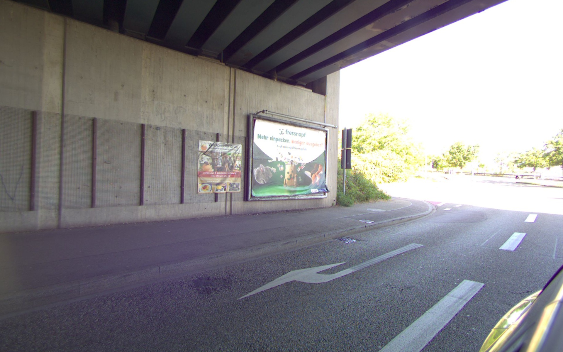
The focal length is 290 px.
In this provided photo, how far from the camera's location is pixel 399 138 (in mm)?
55637

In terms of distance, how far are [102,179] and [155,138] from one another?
62.7 inches

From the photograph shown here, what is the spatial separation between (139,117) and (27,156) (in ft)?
7.78

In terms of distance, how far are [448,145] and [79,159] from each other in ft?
221

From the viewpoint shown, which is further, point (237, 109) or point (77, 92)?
point (237, 109)

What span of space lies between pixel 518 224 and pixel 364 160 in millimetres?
40631

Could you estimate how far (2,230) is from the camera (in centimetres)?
575

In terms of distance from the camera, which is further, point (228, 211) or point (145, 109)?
point (228, 211)

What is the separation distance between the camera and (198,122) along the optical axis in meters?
8.37

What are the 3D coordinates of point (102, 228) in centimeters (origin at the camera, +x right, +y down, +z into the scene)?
(-387, 118, 643)

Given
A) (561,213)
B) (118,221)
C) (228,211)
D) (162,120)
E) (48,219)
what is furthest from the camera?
(561,213)

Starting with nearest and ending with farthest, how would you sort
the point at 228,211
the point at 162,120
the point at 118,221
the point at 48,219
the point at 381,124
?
the point at 48,219 < the point at 118,221 < the point at 162,120 < the point at 228,211 < the point at 381,124

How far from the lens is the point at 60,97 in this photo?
635 centimetres

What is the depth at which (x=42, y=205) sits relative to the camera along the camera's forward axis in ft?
20.2

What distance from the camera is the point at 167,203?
308 inches

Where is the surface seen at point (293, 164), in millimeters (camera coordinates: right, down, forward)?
(596, -300, 10648)

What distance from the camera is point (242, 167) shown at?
938 cm

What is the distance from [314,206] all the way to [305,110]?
3631mm

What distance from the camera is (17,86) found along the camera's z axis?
5873 millimetres

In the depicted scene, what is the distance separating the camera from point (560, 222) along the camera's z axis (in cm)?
987

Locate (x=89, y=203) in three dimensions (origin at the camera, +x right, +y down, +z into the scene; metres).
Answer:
(-4.31, 0.68, 6.67)

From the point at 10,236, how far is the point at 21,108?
2459 millimetres

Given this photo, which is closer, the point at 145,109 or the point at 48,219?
the point at 48,219
